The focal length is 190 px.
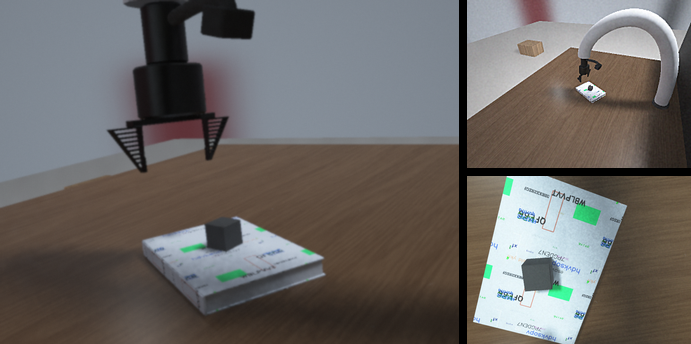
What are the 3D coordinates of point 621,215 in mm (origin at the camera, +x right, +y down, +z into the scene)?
(44, -46, 197)

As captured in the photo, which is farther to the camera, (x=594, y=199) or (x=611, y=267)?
(x=611, y=267)

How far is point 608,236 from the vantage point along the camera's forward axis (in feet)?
0.663

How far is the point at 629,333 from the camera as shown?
255 mm

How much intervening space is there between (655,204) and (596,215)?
0.072 meters

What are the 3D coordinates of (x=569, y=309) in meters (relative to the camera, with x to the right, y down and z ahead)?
(-0.011, 0.058, 0.221)

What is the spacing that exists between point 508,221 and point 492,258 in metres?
0.043

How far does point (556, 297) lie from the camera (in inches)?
8.51

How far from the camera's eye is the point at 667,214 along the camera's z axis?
21.7cm

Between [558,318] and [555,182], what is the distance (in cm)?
14.9

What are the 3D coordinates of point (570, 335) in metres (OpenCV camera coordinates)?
(-0.010, 0.092, 0.230)

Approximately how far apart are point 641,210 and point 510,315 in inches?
7.49

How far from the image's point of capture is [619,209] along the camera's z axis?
19.5cm

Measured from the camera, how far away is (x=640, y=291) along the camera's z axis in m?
0.240

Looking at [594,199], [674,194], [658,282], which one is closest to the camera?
[594,199]

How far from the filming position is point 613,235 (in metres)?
0.202

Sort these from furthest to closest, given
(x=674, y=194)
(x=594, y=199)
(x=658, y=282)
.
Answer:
(x=658, y=282), (x=674, y=194), (x=594, y=199)

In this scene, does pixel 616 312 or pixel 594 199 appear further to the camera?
pixel 616 312

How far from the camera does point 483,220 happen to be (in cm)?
20.6

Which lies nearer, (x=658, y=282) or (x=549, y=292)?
(x=549, y=292)

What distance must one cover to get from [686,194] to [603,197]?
0.324 feet

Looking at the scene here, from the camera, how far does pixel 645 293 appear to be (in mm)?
241

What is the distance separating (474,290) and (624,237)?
0.189 metres
